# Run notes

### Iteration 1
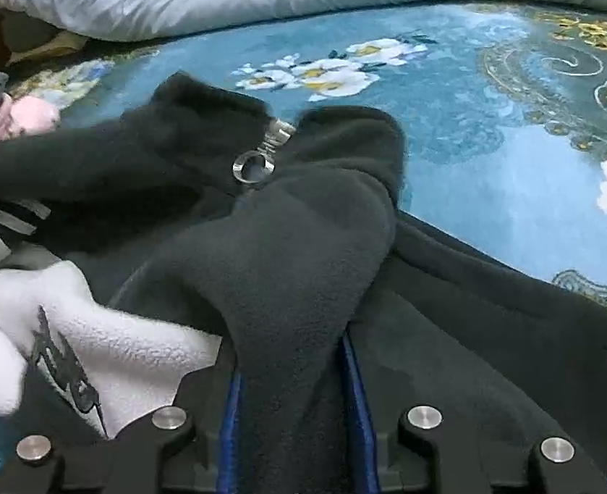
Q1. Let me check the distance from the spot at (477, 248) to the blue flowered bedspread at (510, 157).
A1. approx 99 mm


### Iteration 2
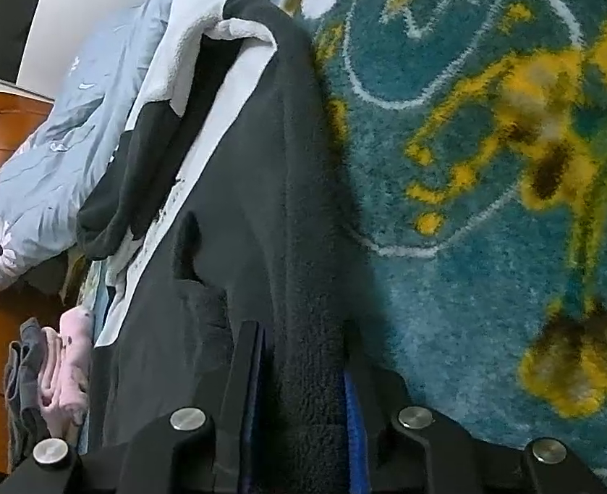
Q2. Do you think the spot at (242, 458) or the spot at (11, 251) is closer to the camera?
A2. Should be the spot at (242, 458).

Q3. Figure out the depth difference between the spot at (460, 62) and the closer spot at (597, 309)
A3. Roughly 44 mm.

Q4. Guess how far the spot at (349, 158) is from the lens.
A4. Somewhere near 157 mm.

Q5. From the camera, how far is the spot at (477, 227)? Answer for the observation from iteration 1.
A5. Around 265 mm.


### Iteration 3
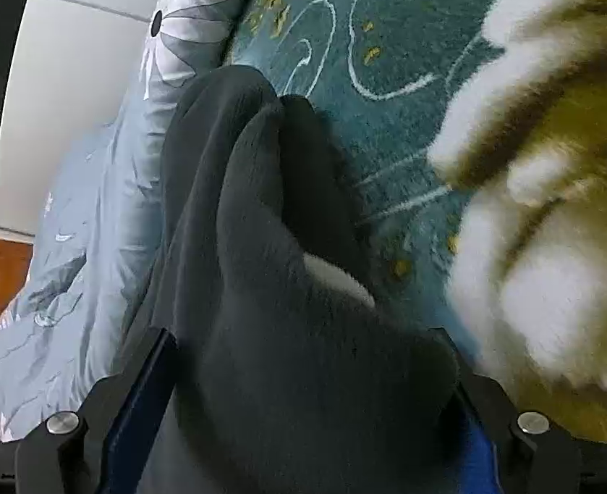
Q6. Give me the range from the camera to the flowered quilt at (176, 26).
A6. That's 405 mm.

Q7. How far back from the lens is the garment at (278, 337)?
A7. I'd estimate 99 mm.

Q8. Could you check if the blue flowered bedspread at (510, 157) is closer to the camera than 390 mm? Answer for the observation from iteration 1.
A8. yes

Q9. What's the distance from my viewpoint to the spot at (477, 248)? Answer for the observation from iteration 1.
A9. I'd say 253 mm.

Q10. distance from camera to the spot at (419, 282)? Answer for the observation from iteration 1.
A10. About 219 mm from the camera.

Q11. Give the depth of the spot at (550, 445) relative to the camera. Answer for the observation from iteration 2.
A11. About 68 mm.

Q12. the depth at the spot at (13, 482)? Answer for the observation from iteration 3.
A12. I'd say 60 mm.

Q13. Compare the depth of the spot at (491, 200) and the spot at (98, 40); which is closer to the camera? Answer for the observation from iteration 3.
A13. The spot at (491, 200) is closer to the camera.

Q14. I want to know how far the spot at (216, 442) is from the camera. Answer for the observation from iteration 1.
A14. Somewhere near 75 mm.

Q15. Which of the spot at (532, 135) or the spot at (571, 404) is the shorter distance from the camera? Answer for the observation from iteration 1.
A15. It's the spot at (571, 404).

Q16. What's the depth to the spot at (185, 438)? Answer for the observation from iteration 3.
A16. Roughly 114 mm from the viewpoint.

